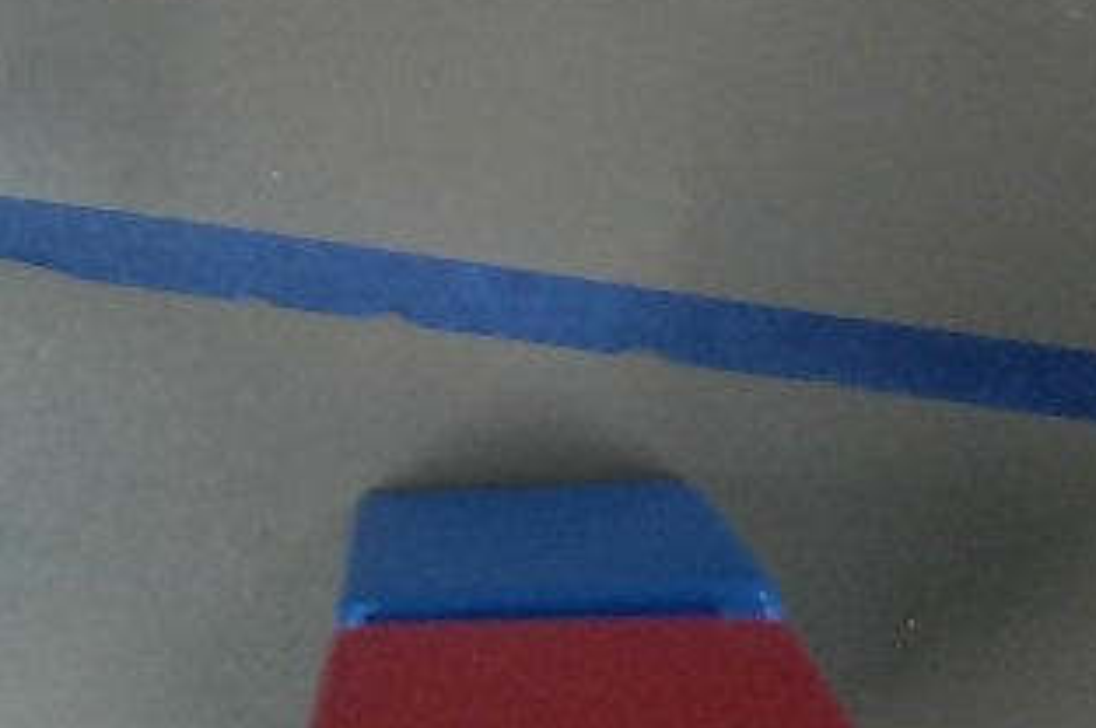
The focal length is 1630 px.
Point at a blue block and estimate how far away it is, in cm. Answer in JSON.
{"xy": [628, 547], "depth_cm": 19.4}
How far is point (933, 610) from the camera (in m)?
0.231
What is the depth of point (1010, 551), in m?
0.230
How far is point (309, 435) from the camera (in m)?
0.225
